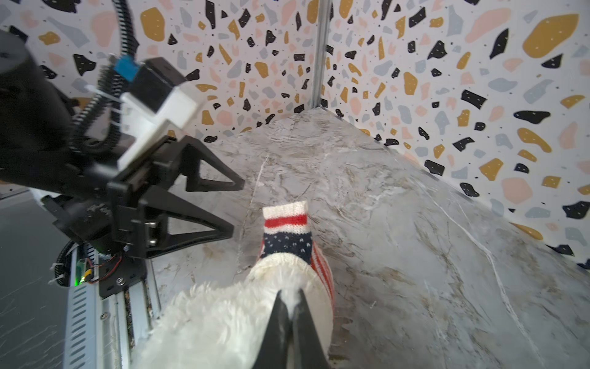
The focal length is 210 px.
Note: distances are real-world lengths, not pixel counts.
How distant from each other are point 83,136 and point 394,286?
48.1 cm

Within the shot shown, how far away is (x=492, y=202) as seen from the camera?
53.5 cm

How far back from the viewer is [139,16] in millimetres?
500

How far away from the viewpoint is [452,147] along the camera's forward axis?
1.867ft

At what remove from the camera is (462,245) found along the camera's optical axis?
447mm

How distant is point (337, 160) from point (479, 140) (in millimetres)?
349

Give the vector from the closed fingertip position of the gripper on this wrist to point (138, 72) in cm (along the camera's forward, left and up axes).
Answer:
(5.9, 11.1, 12.6)

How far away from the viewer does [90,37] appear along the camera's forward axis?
472 mm

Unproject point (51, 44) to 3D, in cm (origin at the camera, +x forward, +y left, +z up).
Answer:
(44.6, 51.1, 27.7)

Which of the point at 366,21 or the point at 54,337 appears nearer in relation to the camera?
the point at 54,337

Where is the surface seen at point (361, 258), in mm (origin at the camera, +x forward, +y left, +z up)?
(422, -144, -145)

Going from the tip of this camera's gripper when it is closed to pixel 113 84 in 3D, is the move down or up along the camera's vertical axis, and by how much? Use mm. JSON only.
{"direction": "up", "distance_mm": 122}

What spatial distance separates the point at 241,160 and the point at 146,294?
14.73 inches

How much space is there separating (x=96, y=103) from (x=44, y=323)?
1.300 feet

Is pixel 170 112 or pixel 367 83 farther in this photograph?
pixel 367 83

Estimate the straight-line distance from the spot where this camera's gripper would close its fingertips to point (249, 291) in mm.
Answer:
22

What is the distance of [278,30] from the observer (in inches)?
27.55

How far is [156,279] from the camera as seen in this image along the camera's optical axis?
38.6 cm

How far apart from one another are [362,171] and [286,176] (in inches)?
8.79

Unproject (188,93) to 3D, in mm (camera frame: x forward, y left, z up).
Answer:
(168, 82, 67)

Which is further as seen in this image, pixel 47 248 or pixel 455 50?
pixel 455 50

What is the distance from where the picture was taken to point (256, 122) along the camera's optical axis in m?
0.832

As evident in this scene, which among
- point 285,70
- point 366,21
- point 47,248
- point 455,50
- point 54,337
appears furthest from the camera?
point 285,70

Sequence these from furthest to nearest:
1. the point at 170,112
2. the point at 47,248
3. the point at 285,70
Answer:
the point at 285,70 > the point at 47,248 > the point at 170,112

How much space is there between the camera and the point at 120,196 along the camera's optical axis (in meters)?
0.167

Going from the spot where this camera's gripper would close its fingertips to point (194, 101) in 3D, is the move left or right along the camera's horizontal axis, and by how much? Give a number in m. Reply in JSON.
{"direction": "left", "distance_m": 0.077}

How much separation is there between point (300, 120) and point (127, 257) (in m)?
0.651
